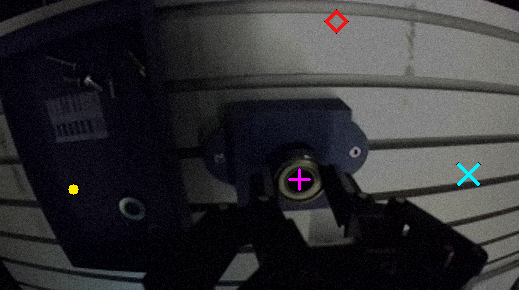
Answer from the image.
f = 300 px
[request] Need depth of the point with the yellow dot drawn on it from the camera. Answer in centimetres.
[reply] 21.9 centimeters.
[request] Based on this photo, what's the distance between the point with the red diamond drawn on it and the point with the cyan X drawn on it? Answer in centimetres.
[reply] 19.7 centimeters.
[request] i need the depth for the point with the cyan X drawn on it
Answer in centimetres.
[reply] 22.7 centimeters.
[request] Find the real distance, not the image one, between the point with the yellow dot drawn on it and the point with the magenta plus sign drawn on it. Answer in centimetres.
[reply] 18.5 centimeters.
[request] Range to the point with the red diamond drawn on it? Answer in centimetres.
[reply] 17.3 centimeters.
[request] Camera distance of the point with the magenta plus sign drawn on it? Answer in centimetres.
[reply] 17.8 centimeters.
